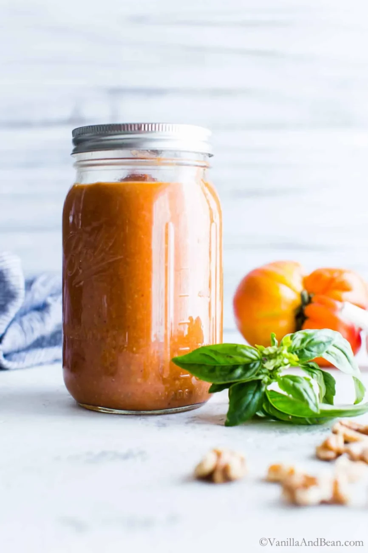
Q1. Tell me the actual length of the glass mason jar at <140, 267>. Report lengths in cm. No need to be exact. Answer in a sentence.
A1. Taking its longest dimension, the glass mason jar at <140, 267> measures about 18 centimetres.

Q2. Tell me the actual length of the silver metal jar lid at <141, 137>. Report lengths in cm. No need to be exact. Answer in a sentence.
A2. Taking its longest dimension, the silver metal jar lid at <141, 137> measures about 8 centimetres.

Q3. Tell me the actual length of the walnut half at <315, 490>. Report lengths in cm. No need to be exact. Answer in a sentence.
A3. Taking its longest dimension, the walnut half at <315, 490> measures about 3 centimetres.

